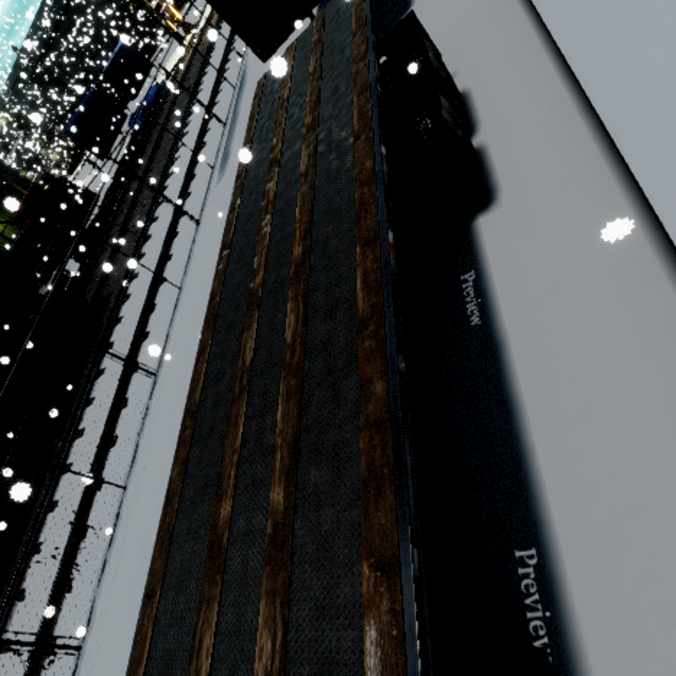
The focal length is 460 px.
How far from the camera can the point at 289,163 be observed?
483 centimetres

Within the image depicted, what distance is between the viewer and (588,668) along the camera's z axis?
2.56 m

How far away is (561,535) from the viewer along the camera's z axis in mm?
2992

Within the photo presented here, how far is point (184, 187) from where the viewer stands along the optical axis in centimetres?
1209

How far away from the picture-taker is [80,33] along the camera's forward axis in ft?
169

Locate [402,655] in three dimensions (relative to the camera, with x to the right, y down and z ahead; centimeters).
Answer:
(23, 118, 166)

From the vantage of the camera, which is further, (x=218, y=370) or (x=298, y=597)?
(x=218, y=370)

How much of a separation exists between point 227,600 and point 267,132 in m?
5.25

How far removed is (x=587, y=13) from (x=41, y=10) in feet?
208

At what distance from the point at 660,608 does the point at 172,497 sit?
3.05 m

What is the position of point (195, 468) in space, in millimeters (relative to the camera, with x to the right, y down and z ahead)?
(-1057, 967, 3266)

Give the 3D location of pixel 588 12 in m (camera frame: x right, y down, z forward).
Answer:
(2.24, -2.94, 4.62)

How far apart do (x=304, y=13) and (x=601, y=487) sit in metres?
9.28

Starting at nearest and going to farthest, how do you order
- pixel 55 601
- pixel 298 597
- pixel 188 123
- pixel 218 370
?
pixel 298 597, pixel 218 370, pixel 55 601, pixel 188 123

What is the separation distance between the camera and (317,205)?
13.0 feet

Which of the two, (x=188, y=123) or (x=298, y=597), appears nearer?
(x=298, y=597)

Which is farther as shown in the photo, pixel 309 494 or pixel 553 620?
pixel 553 620

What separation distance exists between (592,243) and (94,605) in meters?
6.99

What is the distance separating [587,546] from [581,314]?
1684 mm

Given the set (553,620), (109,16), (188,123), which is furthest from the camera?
(109,16)

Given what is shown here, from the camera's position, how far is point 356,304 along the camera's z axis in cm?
293

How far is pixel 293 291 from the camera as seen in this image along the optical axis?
350 cm

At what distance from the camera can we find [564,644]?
2680 mm
